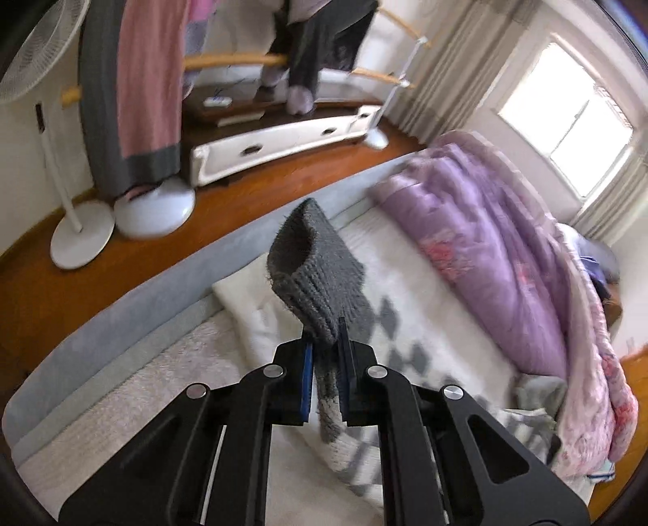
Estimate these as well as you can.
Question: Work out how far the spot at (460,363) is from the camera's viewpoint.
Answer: Close to 0.369 m.

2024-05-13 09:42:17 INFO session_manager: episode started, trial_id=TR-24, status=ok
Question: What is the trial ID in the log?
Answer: TR-24

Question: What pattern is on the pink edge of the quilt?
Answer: Floral

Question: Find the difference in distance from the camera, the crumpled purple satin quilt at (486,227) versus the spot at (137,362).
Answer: That's about 0.289 m.

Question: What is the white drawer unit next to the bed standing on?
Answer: It is standing on the brown floor.

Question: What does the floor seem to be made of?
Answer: Wood

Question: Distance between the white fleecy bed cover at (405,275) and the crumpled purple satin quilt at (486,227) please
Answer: That's roughly 0.265 m.

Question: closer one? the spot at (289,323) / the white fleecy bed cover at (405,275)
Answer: Pretty sure it's the spot at (289,323).

